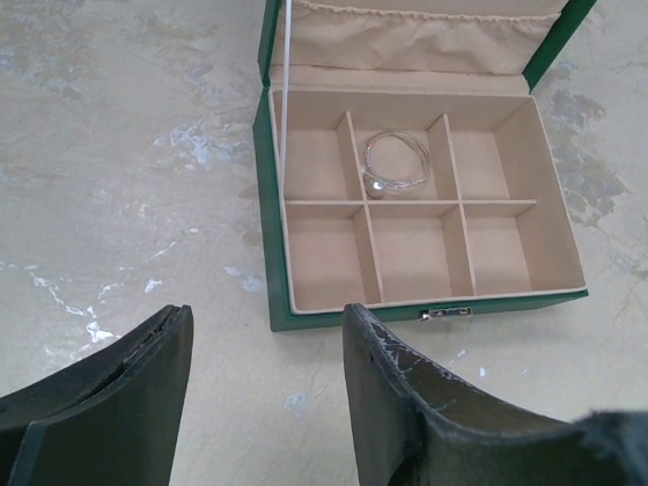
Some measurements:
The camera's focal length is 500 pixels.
(1) Should the jaws be shifted right to match up with the green jewelry box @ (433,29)?
Solution: yes
(2) Is the green jewelry box beyond where the jaws end up after a 60cm advance along their pointing direction?
Solution: no
